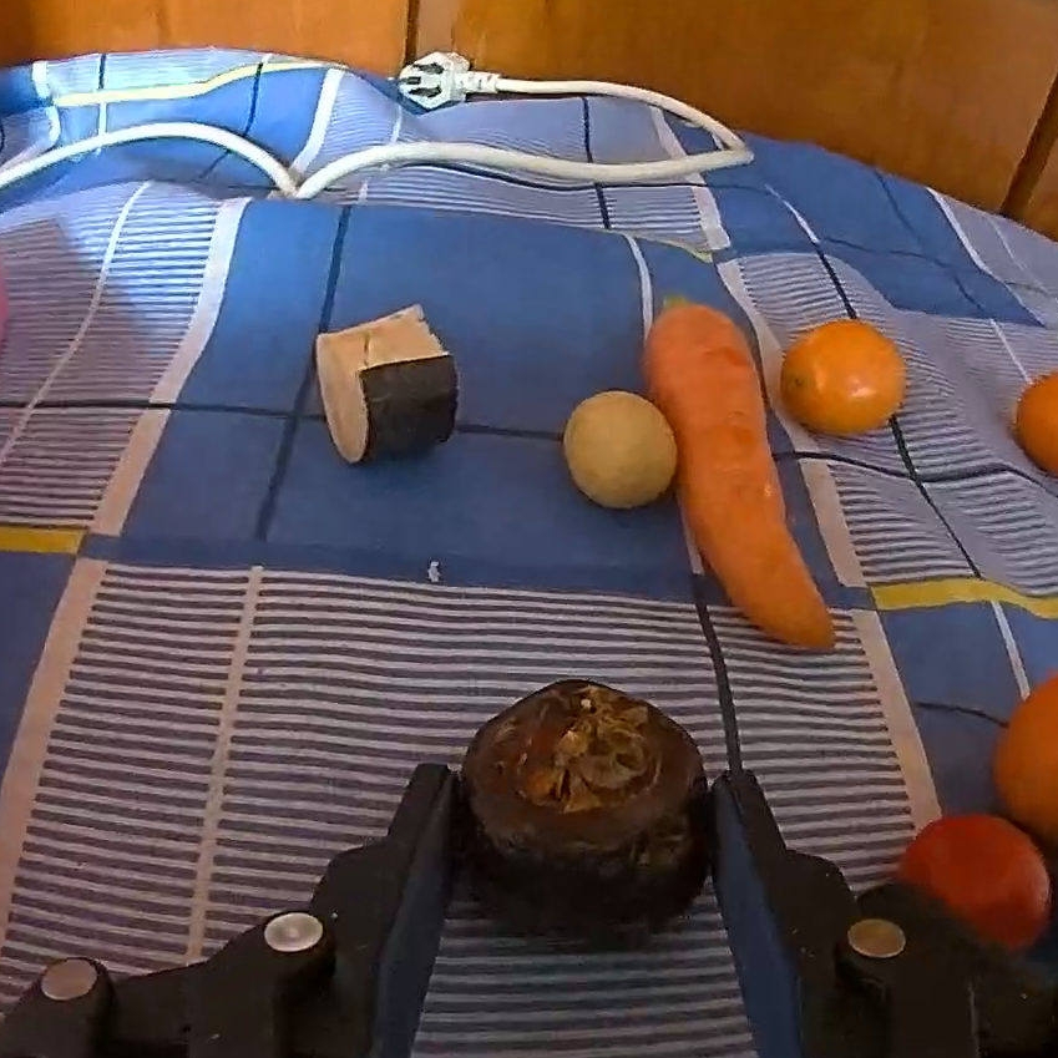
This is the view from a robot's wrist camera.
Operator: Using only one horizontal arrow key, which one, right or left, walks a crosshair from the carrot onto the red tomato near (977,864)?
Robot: Right
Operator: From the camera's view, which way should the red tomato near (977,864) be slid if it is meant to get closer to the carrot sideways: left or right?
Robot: Left
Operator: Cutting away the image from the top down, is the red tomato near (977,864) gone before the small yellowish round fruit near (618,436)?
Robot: No
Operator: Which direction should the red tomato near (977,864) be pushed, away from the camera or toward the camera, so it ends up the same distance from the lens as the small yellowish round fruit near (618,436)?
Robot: Away from the camera
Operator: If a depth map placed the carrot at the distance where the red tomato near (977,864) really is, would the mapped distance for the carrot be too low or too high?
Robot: Too low
